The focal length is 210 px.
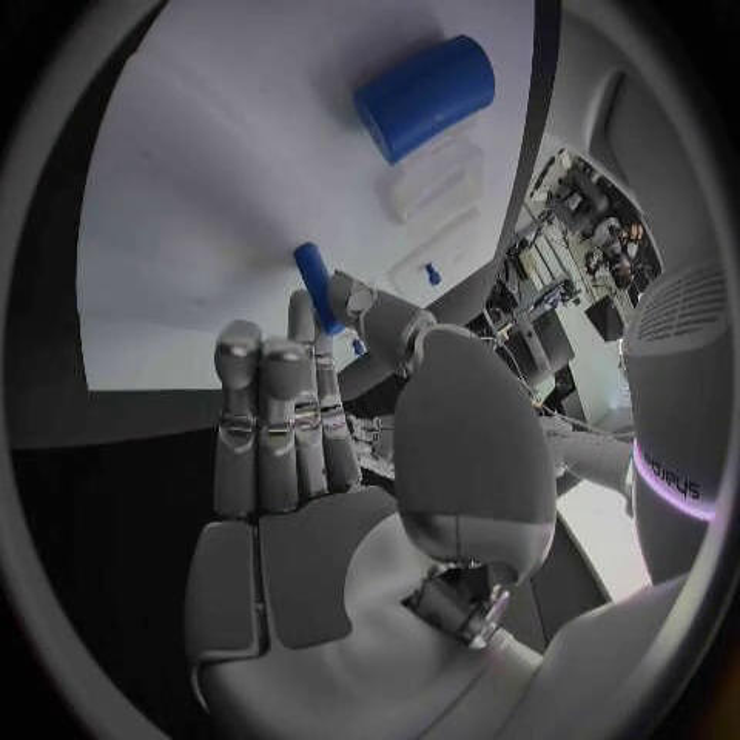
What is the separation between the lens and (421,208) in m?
0.148

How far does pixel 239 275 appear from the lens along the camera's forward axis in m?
0.116

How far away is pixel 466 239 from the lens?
0.690 feet

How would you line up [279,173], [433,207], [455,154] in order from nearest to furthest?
[279,173] < [455,154] < [433,207]

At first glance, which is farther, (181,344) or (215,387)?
(215,387)

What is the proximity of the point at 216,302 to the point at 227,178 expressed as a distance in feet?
0.241

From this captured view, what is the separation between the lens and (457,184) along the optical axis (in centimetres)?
13.6

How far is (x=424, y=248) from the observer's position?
0.193 metres

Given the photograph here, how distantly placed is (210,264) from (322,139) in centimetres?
8.3

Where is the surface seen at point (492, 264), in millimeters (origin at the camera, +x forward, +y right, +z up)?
(322, 237, 154)

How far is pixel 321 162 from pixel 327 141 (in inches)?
0.42

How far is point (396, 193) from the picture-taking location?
127 millimetres

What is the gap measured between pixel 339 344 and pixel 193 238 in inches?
9.33

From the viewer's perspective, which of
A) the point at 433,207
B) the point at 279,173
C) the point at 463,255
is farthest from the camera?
the point at 463,255

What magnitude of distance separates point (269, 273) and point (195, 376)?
0.140m

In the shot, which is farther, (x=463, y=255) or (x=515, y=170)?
(x=463, y=255)

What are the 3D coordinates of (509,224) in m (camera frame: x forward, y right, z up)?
(0.228, 0.209, 0.166)

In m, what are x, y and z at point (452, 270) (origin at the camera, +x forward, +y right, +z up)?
(0.265, 0.124, 0.110)

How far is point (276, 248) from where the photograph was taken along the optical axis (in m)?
0.120

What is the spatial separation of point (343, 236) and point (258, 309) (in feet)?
0.267

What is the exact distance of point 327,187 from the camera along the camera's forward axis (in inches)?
4.06

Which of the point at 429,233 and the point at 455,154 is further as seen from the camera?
the point at 429,233

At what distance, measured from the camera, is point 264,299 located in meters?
0.150
